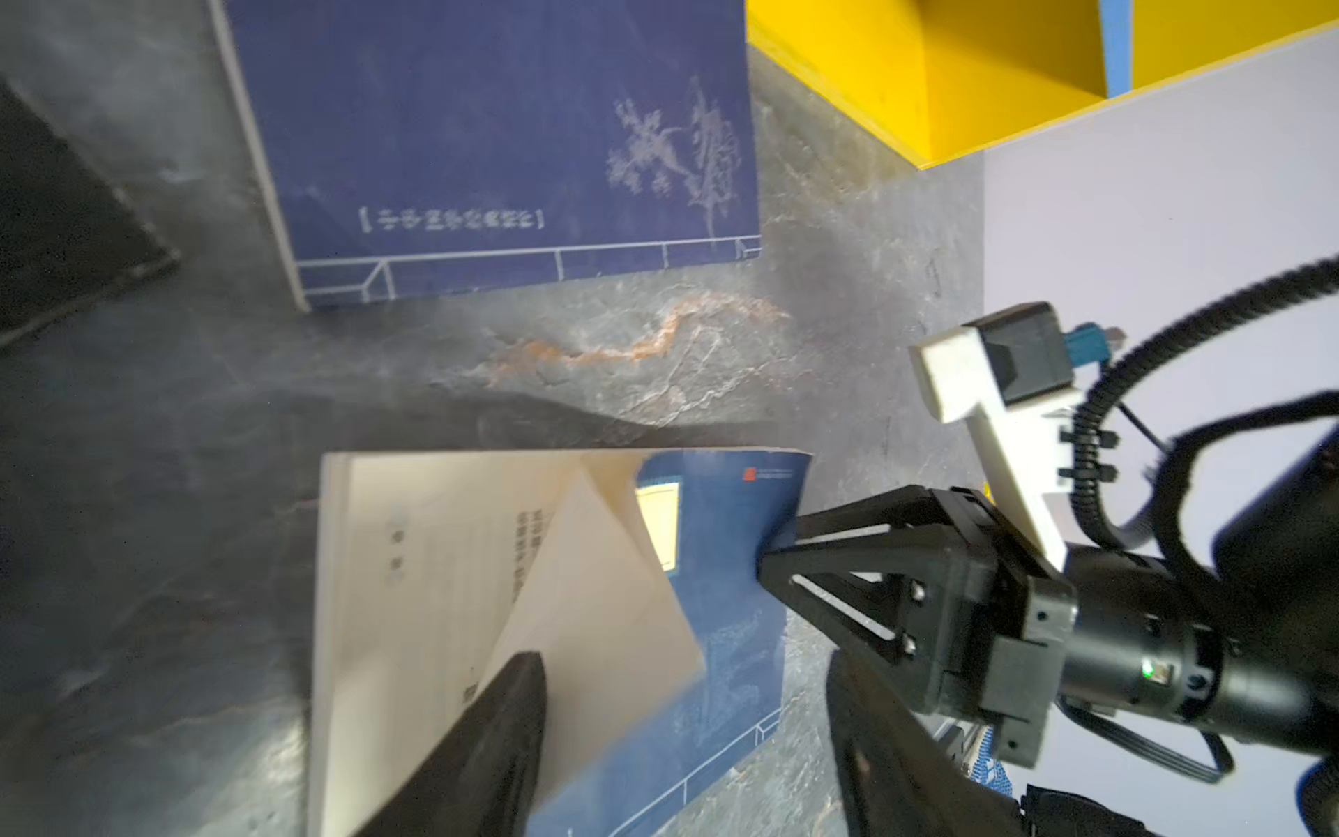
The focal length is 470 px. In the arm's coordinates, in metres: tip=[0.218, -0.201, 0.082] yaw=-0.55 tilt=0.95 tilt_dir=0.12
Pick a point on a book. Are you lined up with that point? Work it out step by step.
Book: pixel (481, 146)
Spot straight below the gripper: (500, 606)
Gap right in the image ≈ -0.017 m
Gap up in the image ≈ 0.119 m
Image right, in the arm's axes = (cos(yaw), sin(yaw)) = (cos(-0.55), sin(-0.55)) = (0.853, -0.523)
Image up, in the arm's axes = (-sin(yaw), cos(yaw)) = (0.523, 0.853)
Move = gap right * image right + gap up * image up = -0.017 * (0.853, -0.523) + 0.119 * (0.523, 0.853) = (0.048, 0.110) m
New position = tip + move = (0.218, -0.201) + (0.048, 0.110) = (0.266, -0.091) m
Length of the move = sqrt(0.048^2 + 0.110^2) = 0.120 m
Lined up (within 0.02 m)? 0.120 >= 0.02, so no
